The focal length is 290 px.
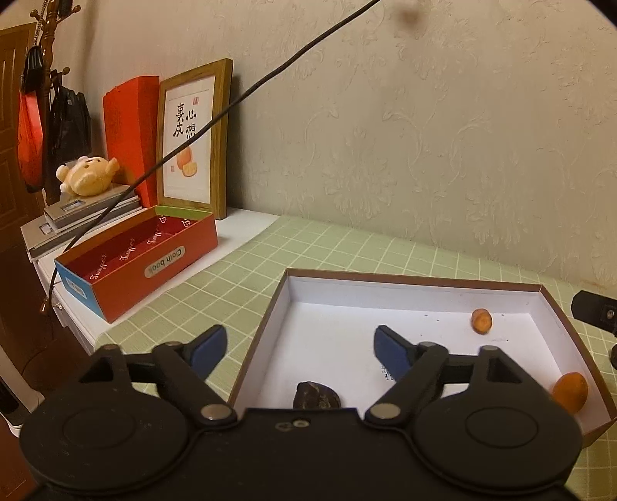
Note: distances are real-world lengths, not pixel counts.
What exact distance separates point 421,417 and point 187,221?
0.50 meters

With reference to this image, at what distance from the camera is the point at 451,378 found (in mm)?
85

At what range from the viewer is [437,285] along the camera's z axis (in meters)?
0.29

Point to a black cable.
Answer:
(230,106)

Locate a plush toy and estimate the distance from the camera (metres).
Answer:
[87, 175], 0.582 metres

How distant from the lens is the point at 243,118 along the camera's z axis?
21.65 inches

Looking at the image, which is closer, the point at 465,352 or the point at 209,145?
the point at 465,352

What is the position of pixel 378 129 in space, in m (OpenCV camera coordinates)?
(0.126, -0.222, 0.434)

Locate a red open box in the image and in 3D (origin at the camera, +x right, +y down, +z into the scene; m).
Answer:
(135,266), at (-0.213, 0.006, 0.322)

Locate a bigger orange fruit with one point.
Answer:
[570,391]

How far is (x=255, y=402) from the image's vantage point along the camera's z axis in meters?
0.21

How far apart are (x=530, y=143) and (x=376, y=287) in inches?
13.60

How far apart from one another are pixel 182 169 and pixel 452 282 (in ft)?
1.97

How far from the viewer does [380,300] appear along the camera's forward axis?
1.022ft

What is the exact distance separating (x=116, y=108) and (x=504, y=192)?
0.94m

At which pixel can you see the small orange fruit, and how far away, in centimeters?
(482,321), 26.4 centimeters

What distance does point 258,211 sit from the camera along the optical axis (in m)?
0.64

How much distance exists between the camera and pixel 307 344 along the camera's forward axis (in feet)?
0.90

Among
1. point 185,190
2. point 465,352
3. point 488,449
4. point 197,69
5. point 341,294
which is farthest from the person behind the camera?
point 185,190

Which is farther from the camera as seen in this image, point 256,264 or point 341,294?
point 256,264

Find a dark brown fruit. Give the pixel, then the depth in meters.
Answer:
(316, 395), 0.195 meters

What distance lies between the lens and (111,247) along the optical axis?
1.422ft

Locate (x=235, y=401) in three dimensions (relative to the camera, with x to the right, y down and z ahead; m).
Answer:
(-0.046, 0.096, 0.175)
